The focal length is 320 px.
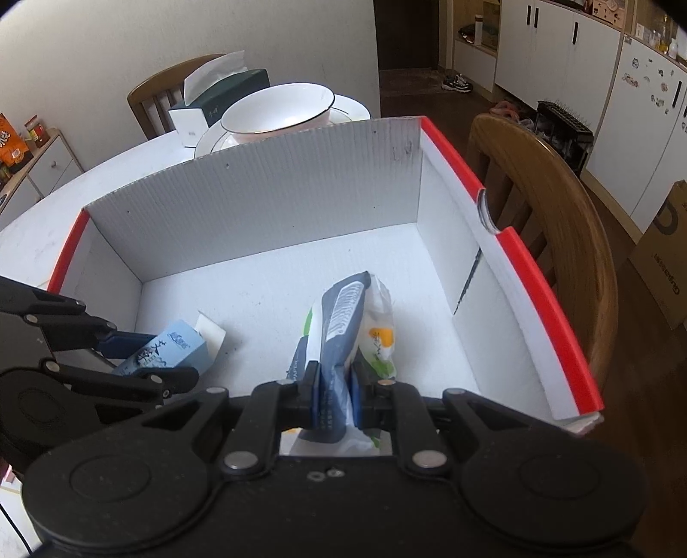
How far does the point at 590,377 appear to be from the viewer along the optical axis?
89mm

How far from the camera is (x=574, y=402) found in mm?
92

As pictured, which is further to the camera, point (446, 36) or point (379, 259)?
point (446, 36)

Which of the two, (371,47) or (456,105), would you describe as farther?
(456,105)

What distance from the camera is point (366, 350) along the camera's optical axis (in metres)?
0.143

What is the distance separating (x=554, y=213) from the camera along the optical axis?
28.6 cm

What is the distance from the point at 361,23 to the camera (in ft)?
2.754

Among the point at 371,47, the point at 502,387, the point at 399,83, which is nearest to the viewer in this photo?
the point at 502,387

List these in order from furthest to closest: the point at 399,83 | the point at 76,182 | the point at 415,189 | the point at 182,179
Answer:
the point at 399,83, the point at 76,182, the point at 415,189, the point at 182,179

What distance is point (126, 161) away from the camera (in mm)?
451

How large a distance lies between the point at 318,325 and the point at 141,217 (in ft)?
0.596

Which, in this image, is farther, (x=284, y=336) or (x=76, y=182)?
(x=76, y=182)

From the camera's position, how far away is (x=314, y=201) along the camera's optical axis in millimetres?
243

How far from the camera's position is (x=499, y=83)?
5.714 feet

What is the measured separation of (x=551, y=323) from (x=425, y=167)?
153 millimetres

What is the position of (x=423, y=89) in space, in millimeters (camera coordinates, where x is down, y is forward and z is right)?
(-1602, 2083, 674)

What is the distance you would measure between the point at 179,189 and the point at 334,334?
16.7 cm

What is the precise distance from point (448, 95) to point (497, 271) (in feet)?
8.410

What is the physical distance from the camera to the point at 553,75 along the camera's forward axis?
1.209 metres

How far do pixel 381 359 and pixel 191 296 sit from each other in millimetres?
191

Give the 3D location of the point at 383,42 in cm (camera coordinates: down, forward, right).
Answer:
(-213.8, 208.6, 39.3)

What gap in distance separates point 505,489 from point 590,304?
0.236 metres

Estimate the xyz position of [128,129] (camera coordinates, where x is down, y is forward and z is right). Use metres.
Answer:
(-0.637, 0.925, -0.813)
